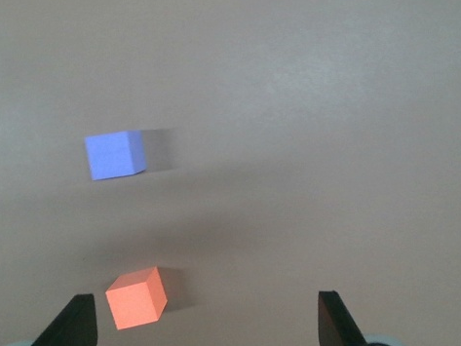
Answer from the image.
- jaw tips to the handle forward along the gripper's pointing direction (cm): no handle visible
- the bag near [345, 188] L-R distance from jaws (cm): not in this picture
